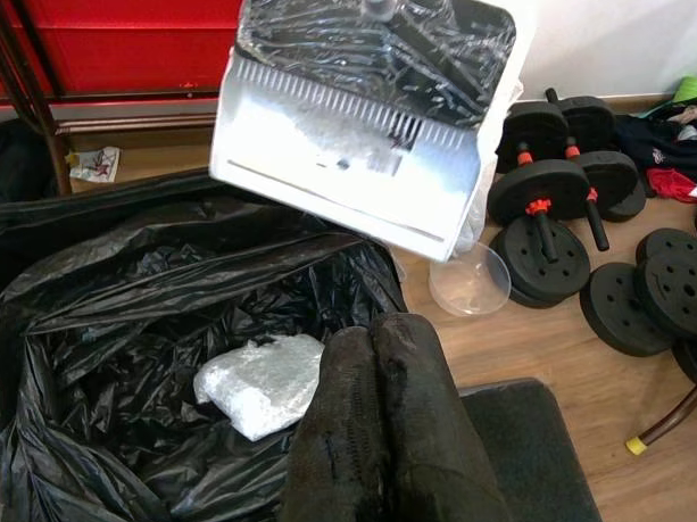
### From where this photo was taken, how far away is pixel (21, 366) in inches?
approximately 19.5 inches

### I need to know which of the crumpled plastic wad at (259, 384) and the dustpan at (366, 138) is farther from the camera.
the crumpled plastic wad

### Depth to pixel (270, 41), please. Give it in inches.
approximately 16.5 inches

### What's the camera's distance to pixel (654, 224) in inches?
approximately 46.6 inches

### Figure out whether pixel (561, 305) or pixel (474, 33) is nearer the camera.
pixel (474, 33)

